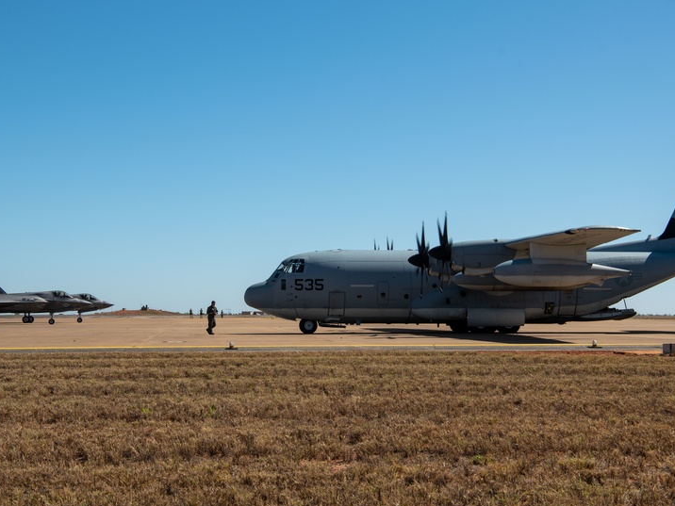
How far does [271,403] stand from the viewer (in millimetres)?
9399

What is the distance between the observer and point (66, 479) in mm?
5830

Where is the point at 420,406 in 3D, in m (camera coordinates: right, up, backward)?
(1.16, -2.14, -9.28)

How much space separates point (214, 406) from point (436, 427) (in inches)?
124

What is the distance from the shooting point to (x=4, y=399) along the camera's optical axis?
32.6ft

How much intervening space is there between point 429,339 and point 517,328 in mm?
7851

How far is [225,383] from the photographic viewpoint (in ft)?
37.6

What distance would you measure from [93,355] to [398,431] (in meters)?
11.4

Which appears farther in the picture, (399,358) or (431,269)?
(431,269)

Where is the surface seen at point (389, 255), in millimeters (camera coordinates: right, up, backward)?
(2462, -140, -31455)

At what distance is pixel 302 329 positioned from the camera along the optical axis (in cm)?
3085

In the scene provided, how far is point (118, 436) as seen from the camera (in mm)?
7404

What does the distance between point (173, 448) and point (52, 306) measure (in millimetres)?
51530

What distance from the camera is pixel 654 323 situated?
174ft

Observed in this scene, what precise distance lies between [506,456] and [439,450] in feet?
2.21

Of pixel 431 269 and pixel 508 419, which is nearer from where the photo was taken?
pixel 508 419

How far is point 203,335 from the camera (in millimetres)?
28747

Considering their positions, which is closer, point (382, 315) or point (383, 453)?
point (383, 453)

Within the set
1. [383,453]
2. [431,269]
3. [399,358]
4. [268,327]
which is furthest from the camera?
[268,327]

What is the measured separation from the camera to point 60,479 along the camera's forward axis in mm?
5830

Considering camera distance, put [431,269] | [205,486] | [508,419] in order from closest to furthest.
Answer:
[205,486]
[508,419]
[431,269]

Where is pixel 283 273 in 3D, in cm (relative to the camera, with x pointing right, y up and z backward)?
(-252, -97, -3106)

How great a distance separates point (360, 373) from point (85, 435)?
635cm
